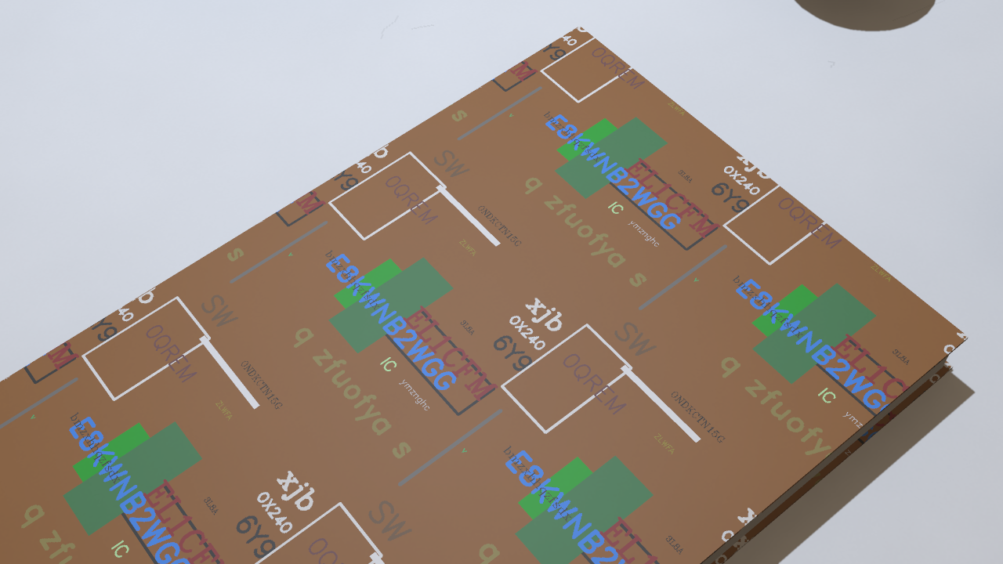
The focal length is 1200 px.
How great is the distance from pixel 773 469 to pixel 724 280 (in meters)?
0.051

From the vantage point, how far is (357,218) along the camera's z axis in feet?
1.008

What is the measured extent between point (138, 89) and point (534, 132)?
0.124 metres

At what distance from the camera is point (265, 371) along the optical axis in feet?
0.926

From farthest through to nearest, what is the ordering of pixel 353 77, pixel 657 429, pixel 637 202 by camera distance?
1. pixel 353 77
2. pixel 637 202
3. pixel 657 429

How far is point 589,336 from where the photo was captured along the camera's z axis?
0.284 meters

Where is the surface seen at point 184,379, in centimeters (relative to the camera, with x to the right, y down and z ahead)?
(-7.5, 2.3, 28.2)

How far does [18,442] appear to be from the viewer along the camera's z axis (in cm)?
27.4

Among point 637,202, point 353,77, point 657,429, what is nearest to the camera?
point 657,429

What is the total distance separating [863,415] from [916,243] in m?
0.065

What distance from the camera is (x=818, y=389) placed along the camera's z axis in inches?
10.74

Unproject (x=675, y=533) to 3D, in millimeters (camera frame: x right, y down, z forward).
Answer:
(37, 54, 255)

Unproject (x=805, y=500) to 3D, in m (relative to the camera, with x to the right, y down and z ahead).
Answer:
(0.069, 0.050, 0.273)

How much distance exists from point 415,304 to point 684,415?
0.230ft

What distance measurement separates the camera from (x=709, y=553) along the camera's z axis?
0.826 feet

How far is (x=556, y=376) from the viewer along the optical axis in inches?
10.94

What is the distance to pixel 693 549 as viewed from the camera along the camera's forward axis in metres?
0.252

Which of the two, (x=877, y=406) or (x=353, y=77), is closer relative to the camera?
(x=877, y=406)

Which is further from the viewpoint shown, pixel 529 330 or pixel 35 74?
pixel 35 74

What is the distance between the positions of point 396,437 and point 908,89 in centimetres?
18.2

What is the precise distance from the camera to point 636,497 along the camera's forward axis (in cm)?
26.0

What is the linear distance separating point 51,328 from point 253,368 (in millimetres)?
64
